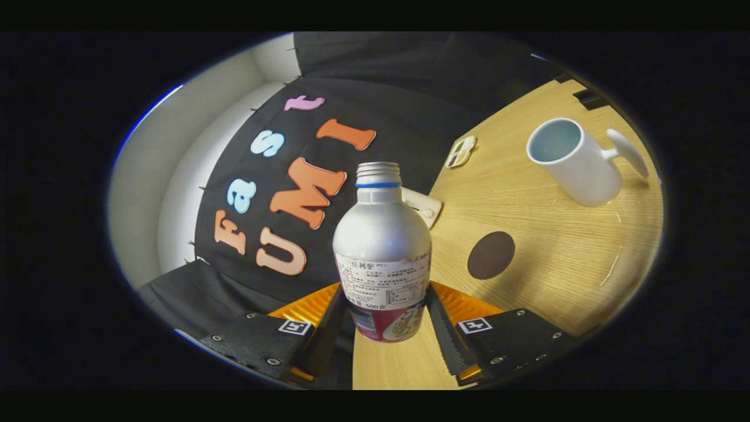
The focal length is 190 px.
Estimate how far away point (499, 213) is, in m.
0.23
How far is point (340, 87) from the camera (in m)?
0.66
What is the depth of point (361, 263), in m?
0.10
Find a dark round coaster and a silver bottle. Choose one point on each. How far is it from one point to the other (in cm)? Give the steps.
Dark round coaster: at (491, 255), depth ≈ 20.7 cm
Silver bottle: at (382, 234), depth ≈ 9.9 cm
Offset across the image ≈ 14.5 cm
Depth offset = 20.7 - 9.9 = 10.8 cm
Straight-line distance = sqrt(offset across the image^2 + depth offset^2) = sqrt(14.5^2 + 10.8^2) = 18.1 cm
